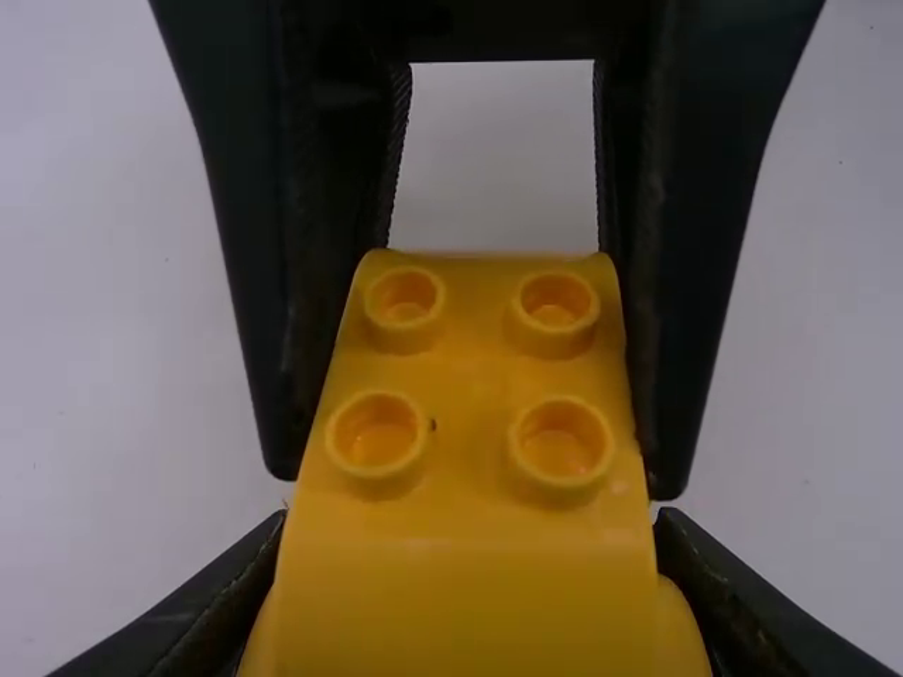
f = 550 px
I'm the arm. In my wrist camera, how far is the yellow block seen at <473, 487> above or below where I'm pointing? In inches, please. up: 1.4 inches
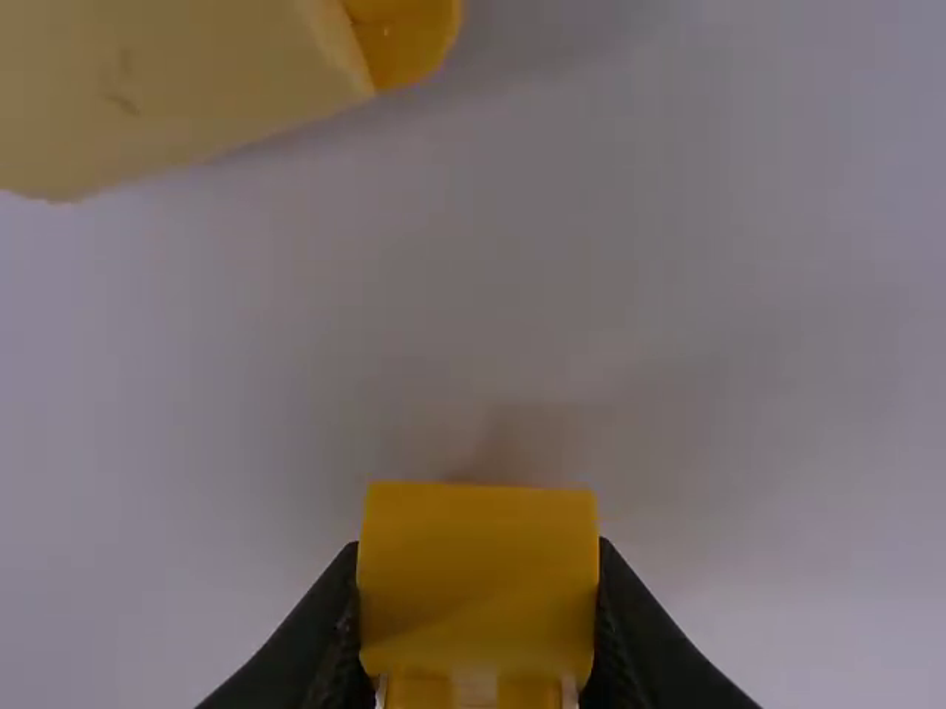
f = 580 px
I'm the arm. In my wrist camera, how far is the small yellow plastic block seen at <479, 569> above or below where I'm pointing? In inches, please. up: 0.6 inches
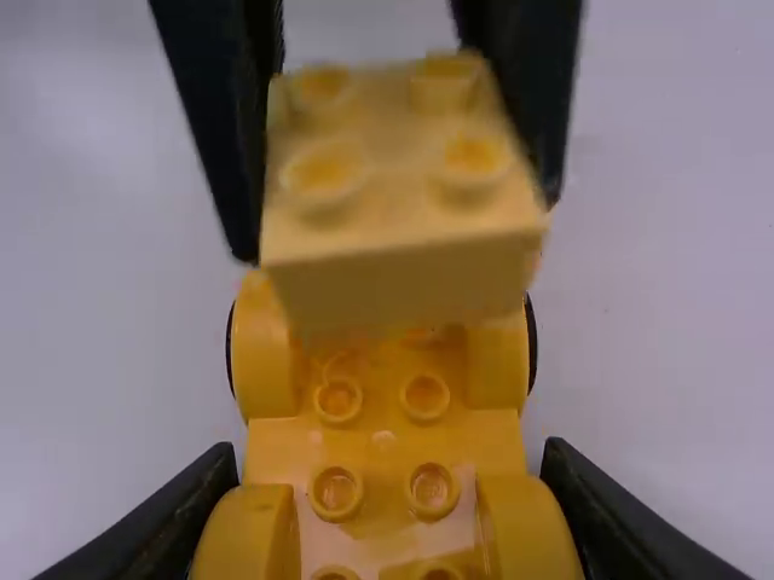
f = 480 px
I'm the arm. In my wrist camera, how far is the pale block seen at <393, 231> above or below where I'm pointing? In inches, please. up: 2.2 inches
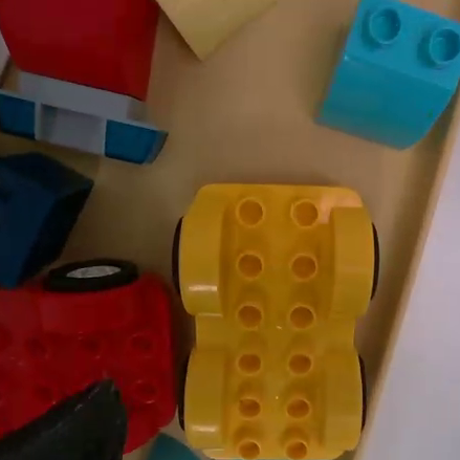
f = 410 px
I'm the arm. In my wrist camera, how far is the light blue block seen at <397, 68> above or below where I'm pointing? In inches, please. up: 2.7 inches
